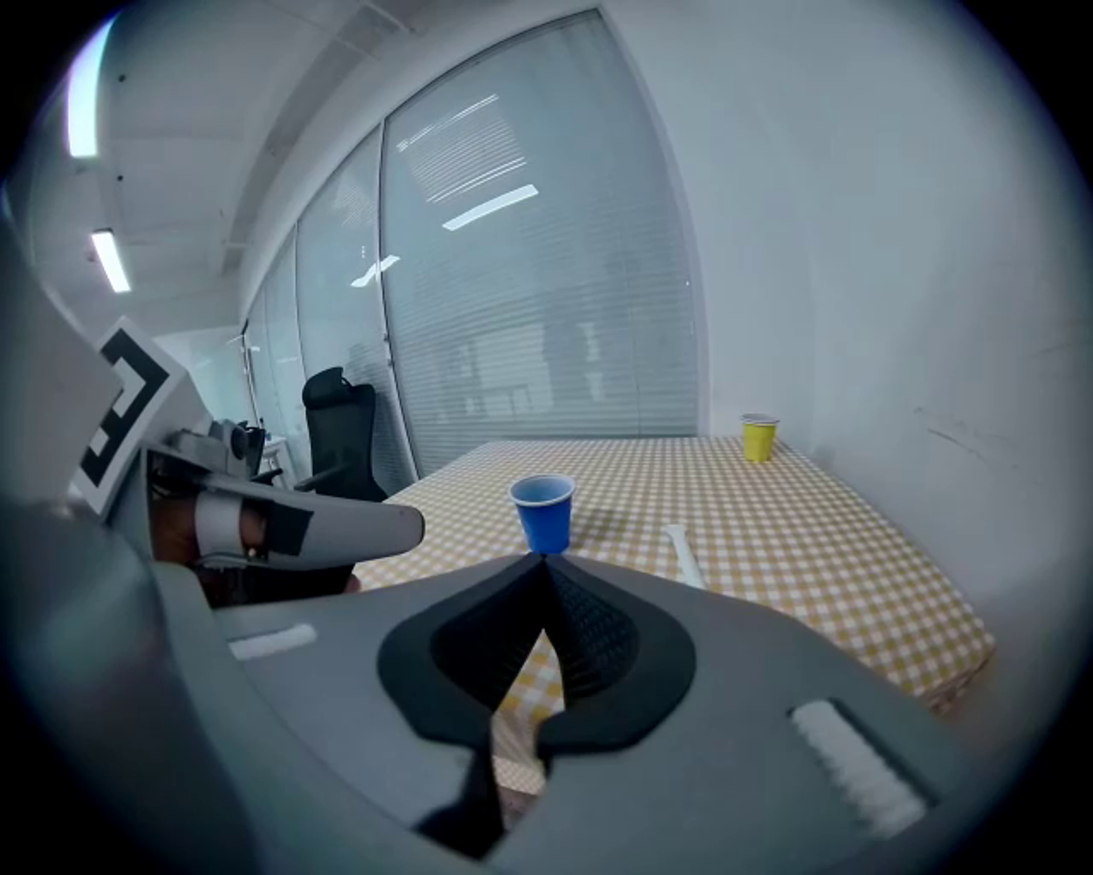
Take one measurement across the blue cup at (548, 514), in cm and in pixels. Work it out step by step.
Actual size ≈ 5.0 cm
Opposite edges: (520, 514), (569, 514)
Size in pixels = 569 - 520 = 49 px
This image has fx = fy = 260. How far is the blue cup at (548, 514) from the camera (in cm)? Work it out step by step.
Depth = focal length × actual size / size in pixels = 260 × 5.0 / 49 = 26.5 cm
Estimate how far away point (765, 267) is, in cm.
41.0
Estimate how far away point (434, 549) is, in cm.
29.6
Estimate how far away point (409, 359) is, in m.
0.910
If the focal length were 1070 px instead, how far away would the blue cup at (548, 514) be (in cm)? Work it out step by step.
Depth = focal length × actual size / size in pixels = 1070 × 5.0 / 49 = 109.2 cm
